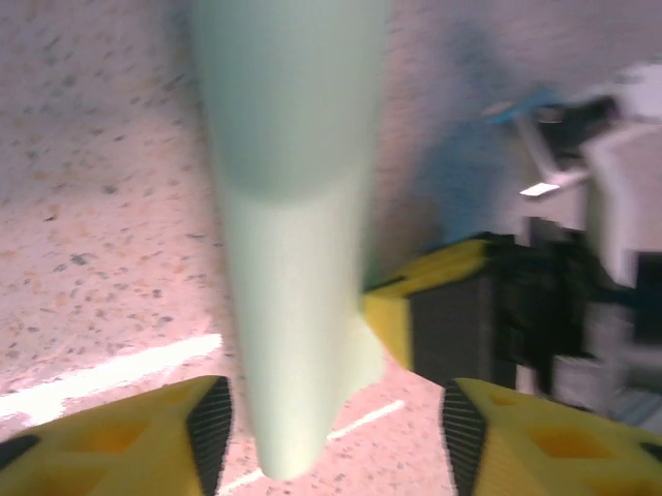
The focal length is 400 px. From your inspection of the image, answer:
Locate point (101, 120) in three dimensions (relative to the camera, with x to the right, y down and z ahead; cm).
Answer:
(-7.6, -4.2, 13.2)

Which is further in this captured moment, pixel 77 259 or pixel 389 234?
pixel 389 234

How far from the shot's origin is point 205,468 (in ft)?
0.25

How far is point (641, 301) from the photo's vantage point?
13.6 centimetres

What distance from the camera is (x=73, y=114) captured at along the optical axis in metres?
0.13

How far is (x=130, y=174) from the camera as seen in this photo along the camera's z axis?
140 mm

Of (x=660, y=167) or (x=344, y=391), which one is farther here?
(x=660, y=167)

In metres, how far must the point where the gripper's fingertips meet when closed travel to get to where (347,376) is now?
0.13

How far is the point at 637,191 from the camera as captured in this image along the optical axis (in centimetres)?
33.5

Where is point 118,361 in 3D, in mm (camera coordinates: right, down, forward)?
(-81, 44, 153)

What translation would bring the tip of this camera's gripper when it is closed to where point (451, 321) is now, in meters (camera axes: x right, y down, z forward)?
(0.047, -0.004, 0.070)

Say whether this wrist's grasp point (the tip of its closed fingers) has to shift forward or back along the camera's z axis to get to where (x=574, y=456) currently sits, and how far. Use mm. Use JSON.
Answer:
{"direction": "back", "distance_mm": 26}

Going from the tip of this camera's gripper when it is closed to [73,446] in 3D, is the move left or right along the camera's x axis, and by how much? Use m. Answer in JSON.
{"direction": "left", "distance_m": 0.041}

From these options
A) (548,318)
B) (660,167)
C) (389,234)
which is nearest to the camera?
(548,318)

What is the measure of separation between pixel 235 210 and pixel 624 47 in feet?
0.96

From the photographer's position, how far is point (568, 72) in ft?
0.82

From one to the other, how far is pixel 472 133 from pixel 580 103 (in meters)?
0.09

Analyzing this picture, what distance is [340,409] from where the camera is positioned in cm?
22.0

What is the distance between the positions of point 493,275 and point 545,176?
0.04 meters

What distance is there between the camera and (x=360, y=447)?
23.5cm

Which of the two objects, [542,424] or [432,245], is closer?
[542,424]

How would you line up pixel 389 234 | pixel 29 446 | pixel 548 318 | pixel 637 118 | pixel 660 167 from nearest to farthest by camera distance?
pixel 29 446 < pixel 637 118 < pixel 548 318 < pixel 389 234 < pixel 660 167

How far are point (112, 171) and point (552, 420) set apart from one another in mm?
143

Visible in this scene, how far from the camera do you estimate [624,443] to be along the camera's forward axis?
0.06 m

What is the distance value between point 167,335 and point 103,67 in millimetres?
99

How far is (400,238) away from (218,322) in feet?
0.33

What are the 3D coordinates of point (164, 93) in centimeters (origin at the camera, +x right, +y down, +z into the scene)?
(-5.8, -5.4, 13.9)
